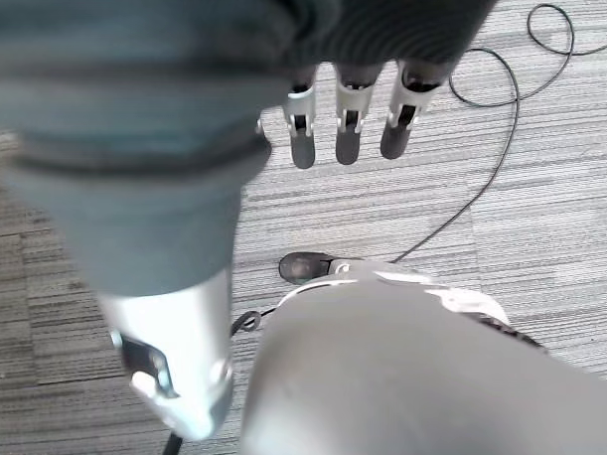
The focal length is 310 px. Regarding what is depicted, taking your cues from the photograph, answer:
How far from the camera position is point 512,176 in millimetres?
624

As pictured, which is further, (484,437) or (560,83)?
(560,83)

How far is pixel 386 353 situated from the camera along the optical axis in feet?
0.43

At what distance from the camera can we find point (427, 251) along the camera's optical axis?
0.62 metres

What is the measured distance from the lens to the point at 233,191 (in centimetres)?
7.1

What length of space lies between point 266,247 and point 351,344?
1.540 feet

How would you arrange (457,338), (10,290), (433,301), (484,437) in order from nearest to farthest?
(484,437) < (457,338) < (433,301) < (10,290)

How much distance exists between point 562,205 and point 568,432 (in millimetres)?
665

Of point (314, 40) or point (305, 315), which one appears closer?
point (314, 40)

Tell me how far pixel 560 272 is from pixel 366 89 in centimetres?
66.5

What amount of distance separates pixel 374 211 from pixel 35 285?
65.6cm

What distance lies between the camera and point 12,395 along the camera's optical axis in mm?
543

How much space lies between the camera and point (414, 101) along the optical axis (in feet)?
0.52

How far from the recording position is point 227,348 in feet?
0.35

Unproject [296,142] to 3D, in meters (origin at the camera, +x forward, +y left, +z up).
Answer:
(0.197, 0.005, 0.052)

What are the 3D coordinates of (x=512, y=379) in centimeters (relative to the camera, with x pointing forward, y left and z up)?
(12.3, -8.1, -5.9)

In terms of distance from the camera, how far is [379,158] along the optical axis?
2.024ft

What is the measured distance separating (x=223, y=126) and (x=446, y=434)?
119 mm

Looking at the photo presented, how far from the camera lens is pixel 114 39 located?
0.04m

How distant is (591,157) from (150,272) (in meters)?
0.82

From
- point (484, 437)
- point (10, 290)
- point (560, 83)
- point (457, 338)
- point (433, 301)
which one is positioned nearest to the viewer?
point (484, 437)

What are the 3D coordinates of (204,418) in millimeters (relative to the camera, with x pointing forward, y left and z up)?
(111, 37, -71)

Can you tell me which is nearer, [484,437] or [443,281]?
[484,437]
